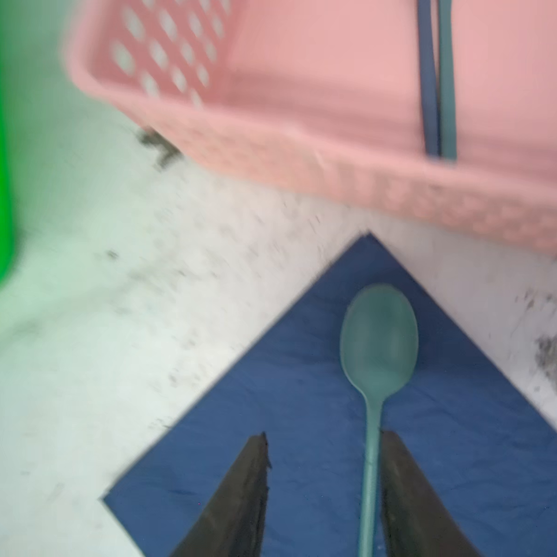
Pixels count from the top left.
Q1. If someone blew on the dark blue paper napkin at (482, 435) from the side facing the middle of the photo, which way would it drift in the image, right or left?
(1) right (2) left
A1. 1

Q2. If the image is split into two equal columns numbered 0 and 1 from the right, which holds the dark blue paper napkin at (482, 435), column 1 or column 0?
(1) column 0 (2) column 1
A2. 1

